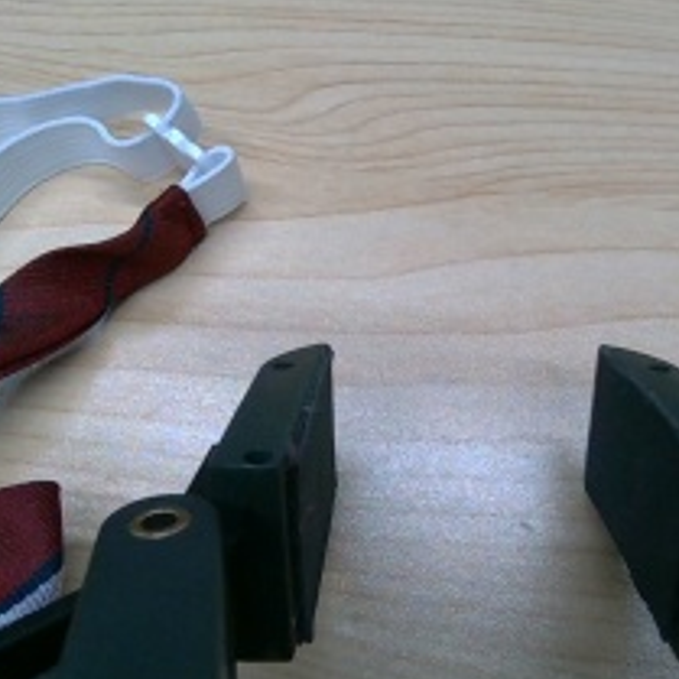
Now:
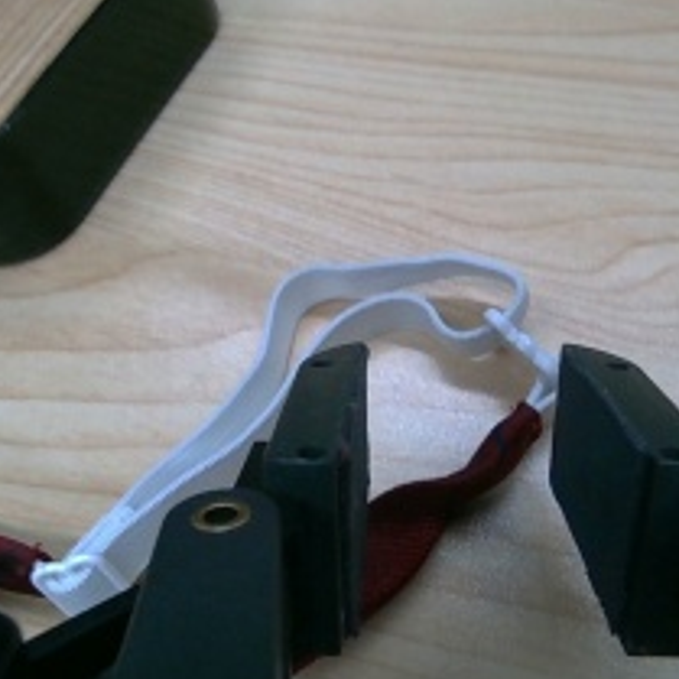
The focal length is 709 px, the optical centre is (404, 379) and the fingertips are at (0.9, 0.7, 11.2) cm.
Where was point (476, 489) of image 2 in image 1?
[139, 273]
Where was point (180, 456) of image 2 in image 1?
out of view
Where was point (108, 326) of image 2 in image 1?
out of view
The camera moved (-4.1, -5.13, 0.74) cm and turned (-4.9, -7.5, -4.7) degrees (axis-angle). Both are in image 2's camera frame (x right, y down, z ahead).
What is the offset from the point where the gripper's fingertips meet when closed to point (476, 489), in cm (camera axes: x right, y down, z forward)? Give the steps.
Same point in image 1: (139, 273)
Lens distortion: small
With the camera's turn undone = (139, 273) rotated by (4.9, 7.5, 4.7) degrees = (248, 198)
Shift in y = 198 - 489 = -291 px
Pixels from centre = 198 - 379 = -181 px
Depth = (focal length × move down - pixels from centre × move ahead) / shift = (709 × (-5.13) - (-181) × 0.74) / (-291) = (-3637.17 - (-133.94)) / (-291) = -3503.23 / (-291) = 12.0 cm
Right of the camera = (x - centre x) × depth / focal length = (476 - 404) × 12.0 / 709 = 1.2 cm
Down from the camera = (y - centre y) × depth / focal length = (489 - 379) × 12.0 / 709 = 1.9 cm
From the fingertips = (right, down, depth) - fingertips = (1.2, 1.9, 12.0) - (0.9, 0.7, 11.2) = (0.3, 1.2, 0.8) cm
Would closing now pinch that exact spot? maybe
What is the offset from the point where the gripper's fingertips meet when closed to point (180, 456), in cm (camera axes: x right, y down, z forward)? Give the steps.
Same point in image 1: out of view, so can't triangulate
Depth by eye ≈ 10.3 cm
Right of the camera = (x - centre x) × depth / focal length = (180 - 404) × 10.3 / 709 = -3.3 cm
Down from the camera = (y - centre y) × depth / focal length = (456 - 379) × 10.3 / 709 = 1.1 cm
From the fingertips = (right, down, depth) - fingertips = (-3.3, 1.1, 10.3) - (0.9, 0.7, 11.2) = (-4.2, 0.4, -0.9) cm
Would closing now pinch that exact spot? maybe
